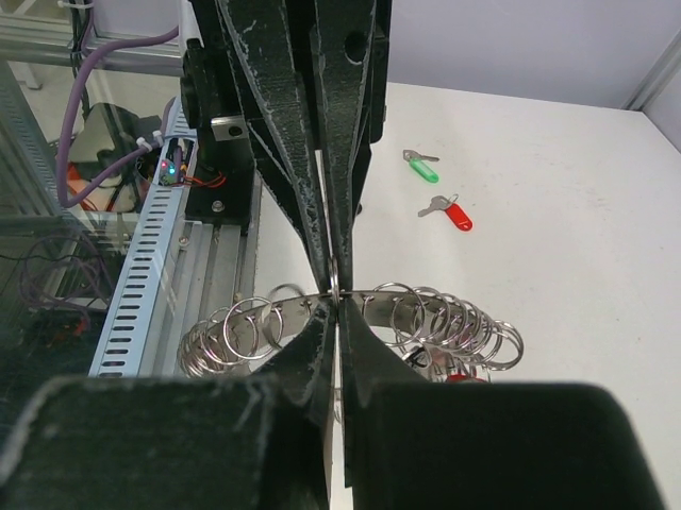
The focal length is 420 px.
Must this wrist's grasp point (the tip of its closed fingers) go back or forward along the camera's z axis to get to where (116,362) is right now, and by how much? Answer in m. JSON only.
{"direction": "forward", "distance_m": 0.197}

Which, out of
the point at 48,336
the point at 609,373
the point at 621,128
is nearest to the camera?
the point at 48,336

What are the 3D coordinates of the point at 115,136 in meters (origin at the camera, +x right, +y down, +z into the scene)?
(-0.429, -0.230, 0.778)

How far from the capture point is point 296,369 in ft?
0.275

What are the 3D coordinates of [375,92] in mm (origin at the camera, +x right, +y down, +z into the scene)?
(14, -68, 171)

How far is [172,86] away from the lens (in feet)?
2.269

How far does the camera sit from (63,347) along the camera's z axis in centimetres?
34.5

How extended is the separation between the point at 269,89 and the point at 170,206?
1.219 ft

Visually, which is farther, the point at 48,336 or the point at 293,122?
the point at 48,336

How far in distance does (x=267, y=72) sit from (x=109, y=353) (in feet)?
1.033

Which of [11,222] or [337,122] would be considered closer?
[337,122]

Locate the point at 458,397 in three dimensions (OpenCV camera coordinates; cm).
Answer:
(0.9, 1.1, 3.4)

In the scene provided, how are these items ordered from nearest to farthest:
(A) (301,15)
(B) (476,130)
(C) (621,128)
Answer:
(A) (301,15) < (B) (476,130) < (C) (621,128)

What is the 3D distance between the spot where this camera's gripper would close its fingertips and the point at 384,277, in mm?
296

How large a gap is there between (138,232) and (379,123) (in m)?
0.340

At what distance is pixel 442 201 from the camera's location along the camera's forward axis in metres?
0.530

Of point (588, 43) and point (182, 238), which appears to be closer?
point (182, 238)

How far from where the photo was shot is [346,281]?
0.143 meters

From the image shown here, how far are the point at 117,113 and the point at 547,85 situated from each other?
0.806m

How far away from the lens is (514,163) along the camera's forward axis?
612mm

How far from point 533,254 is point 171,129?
0.488 meters

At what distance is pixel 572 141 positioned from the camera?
0.674 m

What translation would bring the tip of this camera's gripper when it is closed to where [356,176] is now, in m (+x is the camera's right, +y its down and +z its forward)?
(0.008, -0.052, 0.026)

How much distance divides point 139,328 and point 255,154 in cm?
26.2

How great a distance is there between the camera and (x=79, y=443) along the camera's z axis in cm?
3.1

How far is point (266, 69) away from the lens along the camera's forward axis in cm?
12.8

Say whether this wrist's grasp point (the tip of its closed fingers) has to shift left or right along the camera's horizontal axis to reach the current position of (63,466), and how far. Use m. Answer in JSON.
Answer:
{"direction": "left", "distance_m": 0.019}
